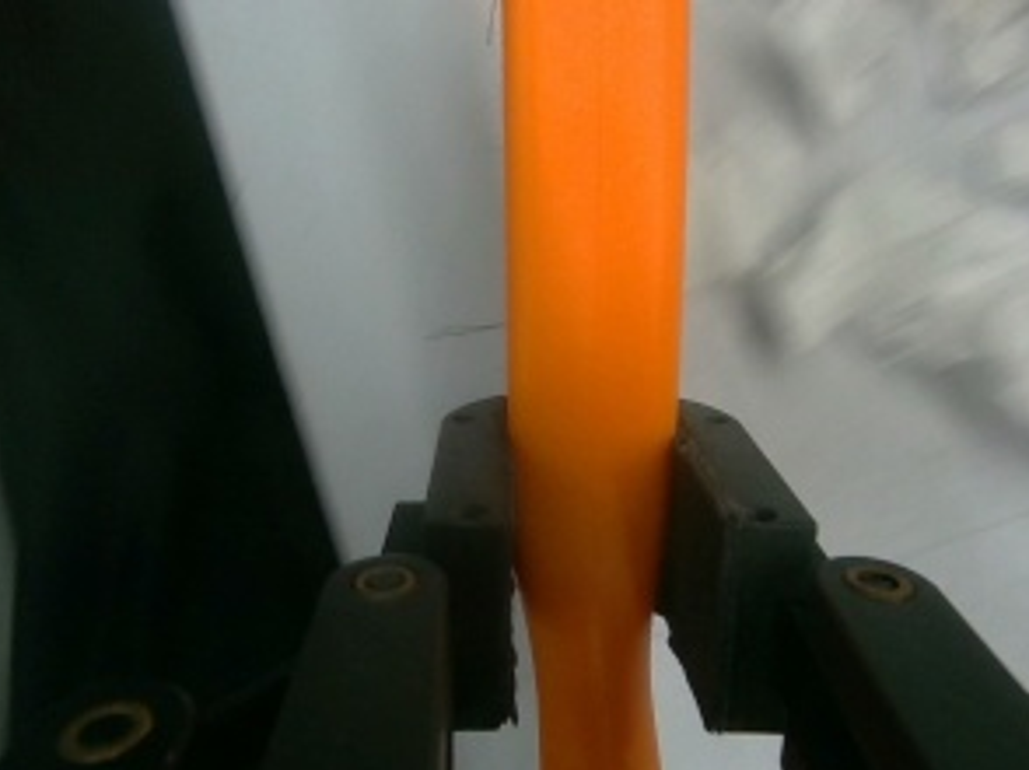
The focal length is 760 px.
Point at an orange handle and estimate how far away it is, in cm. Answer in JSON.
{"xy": [593, 50], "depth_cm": 8.2}
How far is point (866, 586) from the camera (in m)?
0.07
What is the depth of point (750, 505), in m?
0.08
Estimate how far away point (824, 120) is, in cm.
19.8
